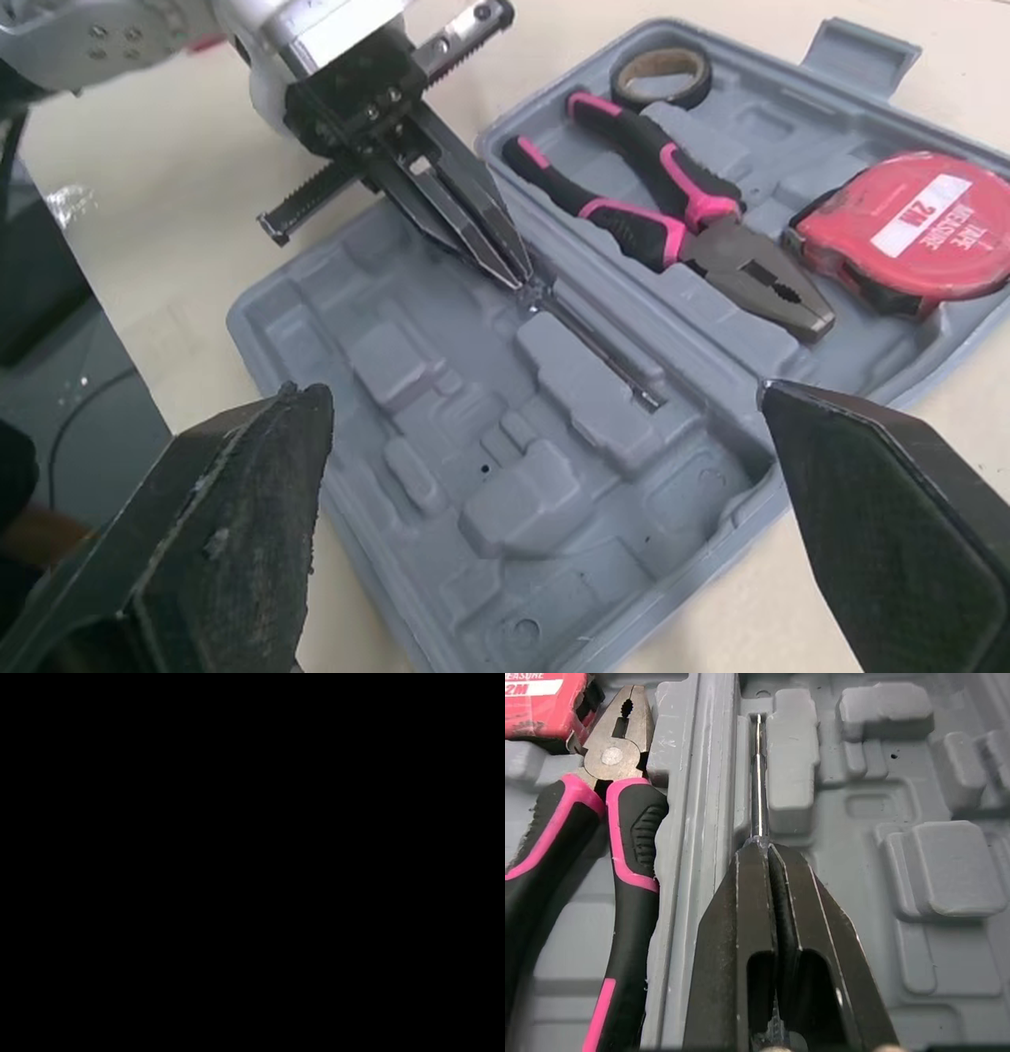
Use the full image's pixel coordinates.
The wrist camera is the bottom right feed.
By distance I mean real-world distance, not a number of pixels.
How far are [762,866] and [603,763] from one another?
0.251 ft

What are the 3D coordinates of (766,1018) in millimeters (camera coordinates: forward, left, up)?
(62, -2, -32)

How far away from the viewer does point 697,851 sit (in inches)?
3.73

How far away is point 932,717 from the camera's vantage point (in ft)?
0.392

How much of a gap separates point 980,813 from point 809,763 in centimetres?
6.4

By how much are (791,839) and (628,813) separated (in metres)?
0.056

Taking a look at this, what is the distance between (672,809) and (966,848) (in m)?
0.093

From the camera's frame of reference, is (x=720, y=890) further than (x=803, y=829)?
No

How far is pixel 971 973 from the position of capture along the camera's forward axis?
91 millimetres

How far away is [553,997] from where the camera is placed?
0.317 ft

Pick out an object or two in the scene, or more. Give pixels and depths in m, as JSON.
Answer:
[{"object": "thin metal shaft", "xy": [757, 775], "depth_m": 0.114}]

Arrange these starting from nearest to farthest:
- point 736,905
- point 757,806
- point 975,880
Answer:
point 736,905 < point 975,880 < point 757,806

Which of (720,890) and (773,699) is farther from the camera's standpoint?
(773,699)

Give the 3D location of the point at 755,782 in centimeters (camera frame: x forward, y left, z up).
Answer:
(11.3, 0.1, 2.9)

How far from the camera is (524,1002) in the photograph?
0.316 feet

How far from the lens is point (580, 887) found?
10.9cm

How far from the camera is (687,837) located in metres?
0.097

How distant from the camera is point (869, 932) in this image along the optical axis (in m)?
0.097
